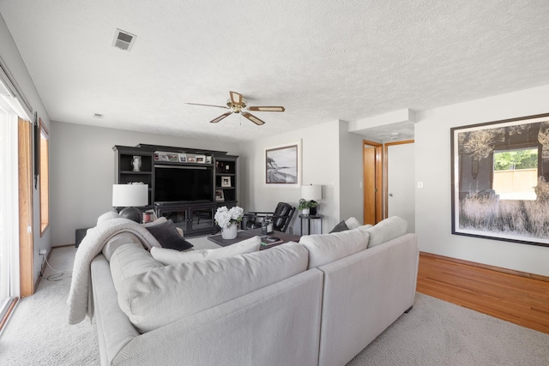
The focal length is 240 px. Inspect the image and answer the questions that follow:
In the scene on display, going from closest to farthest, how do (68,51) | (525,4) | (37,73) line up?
(525,4) → (68,51) → (37,73)

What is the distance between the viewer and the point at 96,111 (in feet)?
12.9

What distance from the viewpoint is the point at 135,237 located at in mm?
1858

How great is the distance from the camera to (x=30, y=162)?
8.67 ft

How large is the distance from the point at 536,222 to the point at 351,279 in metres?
3.13

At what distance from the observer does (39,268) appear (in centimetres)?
310

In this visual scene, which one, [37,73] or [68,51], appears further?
[37,73]

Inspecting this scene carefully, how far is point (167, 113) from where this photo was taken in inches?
158

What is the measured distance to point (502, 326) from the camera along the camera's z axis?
2053 millimetres

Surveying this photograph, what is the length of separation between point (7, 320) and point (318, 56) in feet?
11.8

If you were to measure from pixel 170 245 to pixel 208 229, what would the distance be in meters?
3.39

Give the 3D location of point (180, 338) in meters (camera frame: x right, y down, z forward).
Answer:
(-0.32, 0.53, 0.84)

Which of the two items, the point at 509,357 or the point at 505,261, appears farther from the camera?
the point at 505,261

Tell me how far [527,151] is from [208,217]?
559 cm

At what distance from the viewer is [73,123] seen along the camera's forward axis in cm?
465

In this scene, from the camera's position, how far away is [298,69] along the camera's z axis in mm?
2518

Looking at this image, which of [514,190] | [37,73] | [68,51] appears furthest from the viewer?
[514,190]

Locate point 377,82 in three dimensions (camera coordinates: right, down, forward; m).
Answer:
(1.20, -1.17, 2.85)

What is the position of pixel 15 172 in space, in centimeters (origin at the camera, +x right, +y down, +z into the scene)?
(-261, -10, 247)

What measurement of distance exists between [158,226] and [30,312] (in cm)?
133

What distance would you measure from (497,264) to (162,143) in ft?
21.1

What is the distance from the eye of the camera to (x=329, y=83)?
2.88 m

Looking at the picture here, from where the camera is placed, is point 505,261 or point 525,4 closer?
point 525,4
